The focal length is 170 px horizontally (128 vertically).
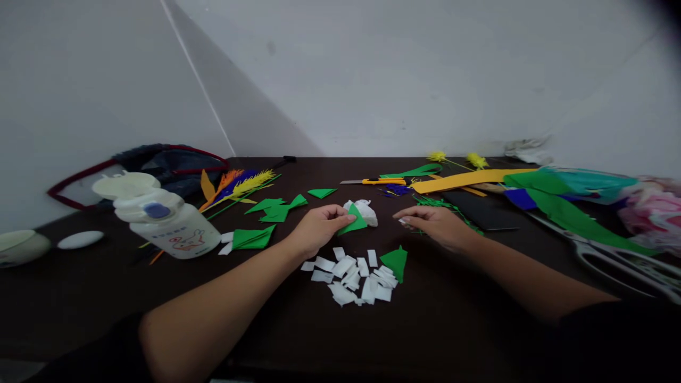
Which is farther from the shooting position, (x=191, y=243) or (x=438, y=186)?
(x=438, y=186)

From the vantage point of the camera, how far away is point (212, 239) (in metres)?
0.298

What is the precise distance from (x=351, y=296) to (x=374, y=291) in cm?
3.4

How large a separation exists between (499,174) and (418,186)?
255mm

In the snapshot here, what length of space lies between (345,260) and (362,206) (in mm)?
173

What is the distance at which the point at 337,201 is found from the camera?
0.441 m

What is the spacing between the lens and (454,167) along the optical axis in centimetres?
62.7

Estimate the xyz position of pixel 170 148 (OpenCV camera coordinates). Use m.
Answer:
(-0.516, -0.165, 0.505)

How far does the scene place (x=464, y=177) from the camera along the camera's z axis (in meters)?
0.522

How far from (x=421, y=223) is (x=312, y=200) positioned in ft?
0.906

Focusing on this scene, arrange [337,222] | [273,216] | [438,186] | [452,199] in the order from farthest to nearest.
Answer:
[438,186] → [452,199] → [273,216] → [337,222]

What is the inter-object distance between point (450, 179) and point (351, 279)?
487 millimetres

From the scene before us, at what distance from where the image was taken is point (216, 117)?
2.286ft

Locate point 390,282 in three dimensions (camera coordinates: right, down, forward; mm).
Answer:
(70, 173, 234)

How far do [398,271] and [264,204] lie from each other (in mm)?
355

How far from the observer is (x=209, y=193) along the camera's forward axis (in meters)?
0.468

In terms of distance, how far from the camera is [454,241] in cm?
23.5

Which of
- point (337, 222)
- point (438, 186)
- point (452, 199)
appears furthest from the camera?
point (438, 186)

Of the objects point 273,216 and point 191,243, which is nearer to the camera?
point 191,243

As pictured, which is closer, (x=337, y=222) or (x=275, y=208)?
(x=337, y=222)

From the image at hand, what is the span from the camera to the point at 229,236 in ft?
1.084

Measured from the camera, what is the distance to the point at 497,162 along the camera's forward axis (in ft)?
2.481

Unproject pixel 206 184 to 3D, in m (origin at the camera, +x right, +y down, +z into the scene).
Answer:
(-0.383, -0.020, 0.475)
